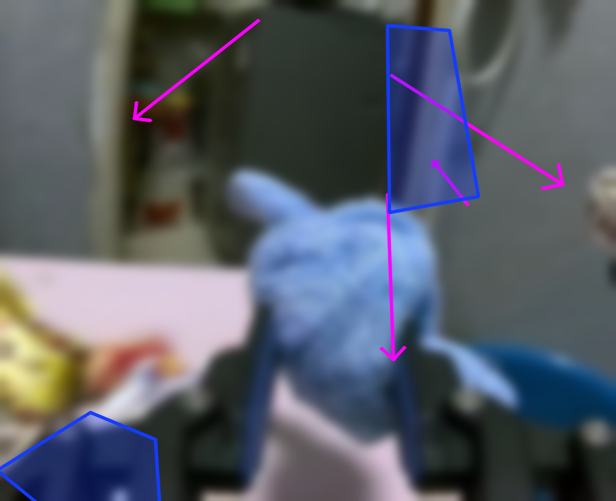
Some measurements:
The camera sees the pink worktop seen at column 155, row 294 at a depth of 377 mm.
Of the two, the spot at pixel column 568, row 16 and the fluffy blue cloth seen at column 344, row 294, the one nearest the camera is the fluffy blue cloth seen at column 344, row 294.
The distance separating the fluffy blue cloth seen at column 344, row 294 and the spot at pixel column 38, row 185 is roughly 802 mm.
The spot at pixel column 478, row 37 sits 857 mm from the camera.
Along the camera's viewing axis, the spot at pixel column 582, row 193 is 715 mm out.
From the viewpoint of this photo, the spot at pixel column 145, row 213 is 1689 mm away.
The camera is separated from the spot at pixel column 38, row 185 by 706 mm.
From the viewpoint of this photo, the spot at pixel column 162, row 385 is 224 mm away.
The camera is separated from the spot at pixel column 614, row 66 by 601 mm.
